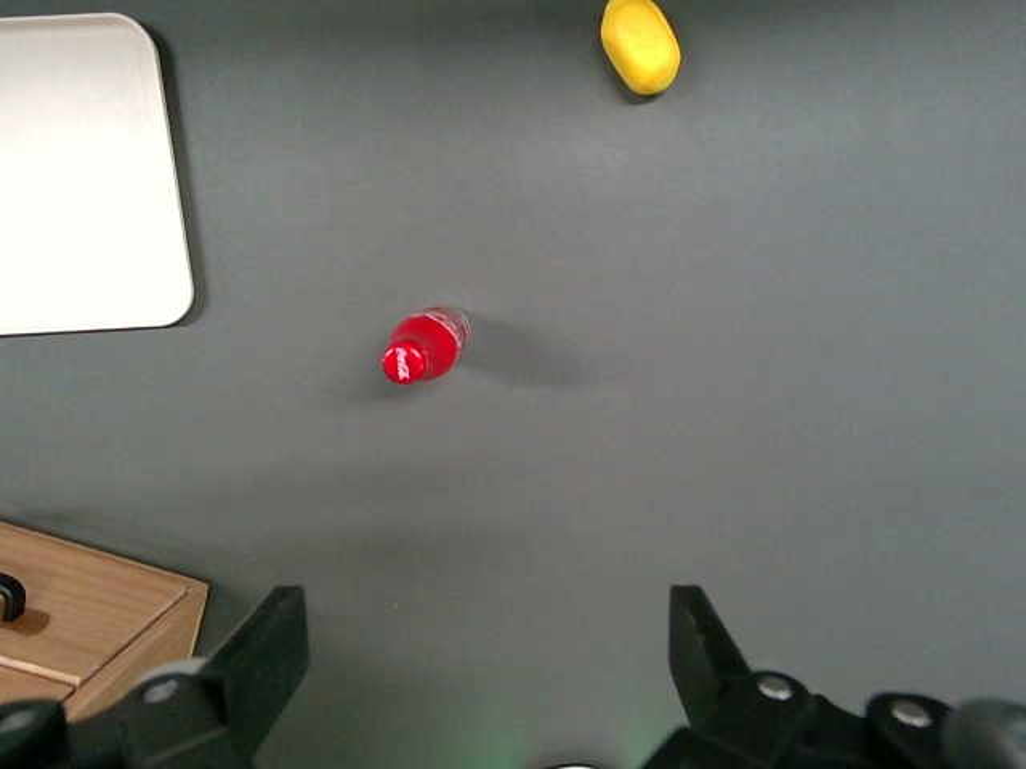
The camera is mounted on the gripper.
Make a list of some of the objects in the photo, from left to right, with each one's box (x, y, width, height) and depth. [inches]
- white tray: [0, 14, 192, 321]; 22.3 in
- wooden drawer box: [0, 522, 207, 197]; 20.6 in
- red bottle: [382, 308, 86, 76]; 16.9 in
- yellow lemon: [601, 0, 80, 96]; 19.7 in

